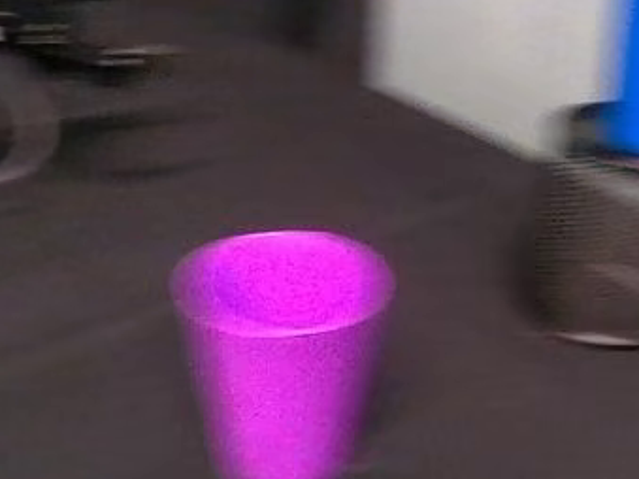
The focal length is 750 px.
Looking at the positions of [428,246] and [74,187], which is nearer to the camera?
[428,246]

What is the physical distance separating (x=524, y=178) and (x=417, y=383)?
0.248 m

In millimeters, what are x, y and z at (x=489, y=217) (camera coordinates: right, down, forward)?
(109, -14, 475)

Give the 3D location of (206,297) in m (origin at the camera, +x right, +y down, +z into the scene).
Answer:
(-0.038, 0.020, 0.253)

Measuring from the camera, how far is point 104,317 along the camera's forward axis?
0.367m

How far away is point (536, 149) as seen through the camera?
0.915 metres

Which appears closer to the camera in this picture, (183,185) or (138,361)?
(138,361)

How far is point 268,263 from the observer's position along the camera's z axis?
277mm

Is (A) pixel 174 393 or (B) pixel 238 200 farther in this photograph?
(B) pixel 238 200

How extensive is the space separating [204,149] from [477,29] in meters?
0.528

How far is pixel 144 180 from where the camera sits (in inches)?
19.77

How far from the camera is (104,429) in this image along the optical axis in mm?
302

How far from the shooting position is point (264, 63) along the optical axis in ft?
2.439

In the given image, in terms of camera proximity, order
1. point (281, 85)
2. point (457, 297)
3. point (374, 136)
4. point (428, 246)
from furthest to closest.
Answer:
point (281, 85), point (374, 136), point (428, 246), point (457, 297)

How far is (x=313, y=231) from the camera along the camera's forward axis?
453 millimetres

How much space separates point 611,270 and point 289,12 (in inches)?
30.49

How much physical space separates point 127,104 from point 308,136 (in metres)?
0.158

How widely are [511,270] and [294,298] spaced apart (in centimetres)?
18.0

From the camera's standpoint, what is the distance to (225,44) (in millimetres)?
787

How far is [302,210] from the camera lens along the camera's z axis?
47.4cm

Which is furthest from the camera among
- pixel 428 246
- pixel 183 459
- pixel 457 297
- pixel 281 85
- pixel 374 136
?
pixel 281 85

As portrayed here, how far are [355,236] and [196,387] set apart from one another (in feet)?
0.519

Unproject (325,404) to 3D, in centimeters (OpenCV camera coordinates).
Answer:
(0.2, 5.6, 25.1)
